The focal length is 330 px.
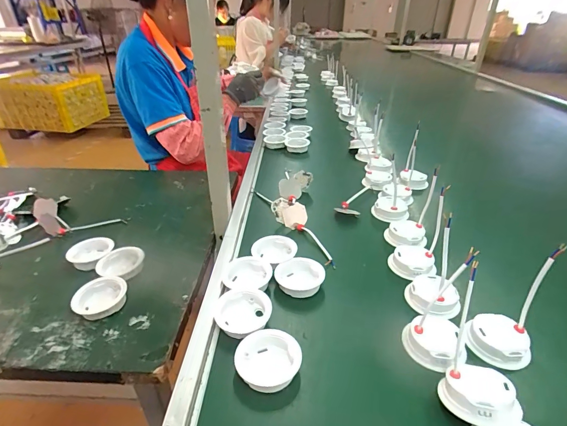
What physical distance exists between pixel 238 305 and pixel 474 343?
0.298m

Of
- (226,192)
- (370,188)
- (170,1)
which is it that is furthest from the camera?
(170,1)

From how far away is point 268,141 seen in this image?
100.9 cm

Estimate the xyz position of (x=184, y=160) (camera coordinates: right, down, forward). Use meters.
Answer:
(-0.287, -0.153, 0.969)

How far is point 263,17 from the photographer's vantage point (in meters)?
2.365

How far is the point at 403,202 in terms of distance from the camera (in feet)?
2.285

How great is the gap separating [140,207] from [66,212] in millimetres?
157

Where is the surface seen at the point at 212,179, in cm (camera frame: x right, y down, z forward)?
(-12.7, -6.0, 59.8)

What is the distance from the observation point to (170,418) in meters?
0.329

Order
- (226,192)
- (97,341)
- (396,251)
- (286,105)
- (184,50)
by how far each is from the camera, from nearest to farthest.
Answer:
(97,341)
(396,251)
(226,192)
(184,50)
(286,105)

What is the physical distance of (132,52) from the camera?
0.901 meters

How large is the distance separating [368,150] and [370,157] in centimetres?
4.9

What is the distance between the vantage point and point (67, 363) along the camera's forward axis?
0.418 meters

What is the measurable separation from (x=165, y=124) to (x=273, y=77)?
1.301 ft

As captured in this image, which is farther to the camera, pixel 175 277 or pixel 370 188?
pixel 370 188

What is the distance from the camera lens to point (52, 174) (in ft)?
3.013

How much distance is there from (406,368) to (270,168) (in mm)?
730

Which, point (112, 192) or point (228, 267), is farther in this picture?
point (112, 192)

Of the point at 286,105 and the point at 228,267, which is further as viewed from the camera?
the point at 286,105

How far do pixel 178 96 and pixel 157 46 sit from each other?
15.0cm

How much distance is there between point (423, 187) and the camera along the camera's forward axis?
0.785 meters

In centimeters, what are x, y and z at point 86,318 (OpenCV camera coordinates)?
(-27.8, 14.9, 47.1)

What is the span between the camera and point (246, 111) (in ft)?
5.019
